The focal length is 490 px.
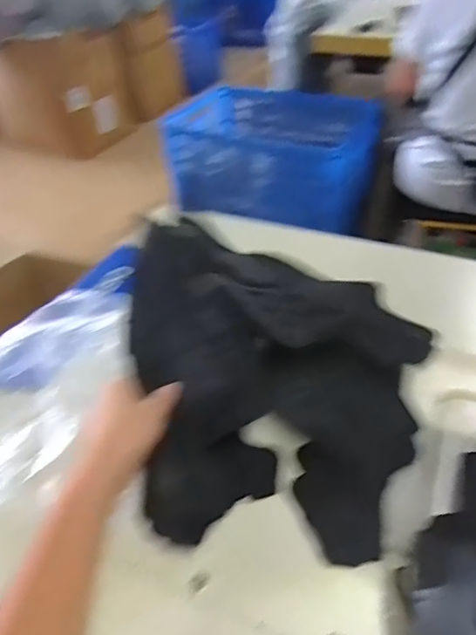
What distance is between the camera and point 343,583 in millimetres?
347

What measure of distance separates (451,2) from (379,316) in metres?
0.846

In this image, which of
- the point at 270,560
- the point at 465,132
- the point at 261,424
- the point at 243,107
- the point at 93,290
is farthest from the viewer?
the point at 243,107

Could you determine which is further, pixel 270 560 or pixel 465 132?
pixel 465 132

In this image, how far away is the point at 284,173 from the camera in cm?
160.9

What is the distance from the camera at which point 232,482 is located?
1.333ft

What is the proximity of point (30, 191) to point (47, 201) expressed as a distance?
0.173 metres

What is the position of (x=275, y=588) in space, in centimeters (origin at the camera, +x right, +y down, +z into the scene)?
(2.6, 19.1, 34.8)

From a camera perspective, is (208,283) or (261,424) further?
(208,283)

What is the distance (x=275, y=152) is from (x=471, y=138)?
0.631 metres

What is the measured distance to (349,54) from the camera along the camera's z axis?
1562mm

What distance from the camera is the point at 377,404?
43.0 cm

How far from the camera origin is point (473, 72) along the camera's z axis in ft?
3.307

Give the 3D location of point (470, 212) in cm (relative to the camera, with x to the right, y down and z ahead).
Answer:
(56.7, -25.6, 120.2)

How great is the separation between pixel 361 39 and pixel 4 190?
5.922 feet

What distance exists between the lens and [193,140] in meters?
1.623

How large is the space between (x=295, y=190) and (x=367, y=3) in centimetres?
56.6

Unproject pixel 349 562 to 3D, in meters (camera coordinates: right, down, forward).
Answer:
(0.080, 0.177, 0.357)

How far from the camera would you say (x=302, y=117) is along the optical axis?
5.756 feet

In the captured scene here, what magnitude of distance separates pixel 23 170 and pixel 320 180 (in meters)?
1.698

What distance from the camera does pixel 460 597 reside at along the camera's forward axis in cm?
31.5

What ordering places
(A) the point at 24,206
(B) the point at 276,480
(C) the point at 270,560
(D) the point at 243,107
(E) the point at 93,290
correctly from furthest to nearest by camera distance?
(A) the point at 24,206 > (D) the point at 243,107 > (E) the point at 93,290 > (B) the point at 276,480 > (C) the point at 270,560

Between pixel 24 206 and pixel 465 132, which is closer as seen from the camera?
pixel 465 132
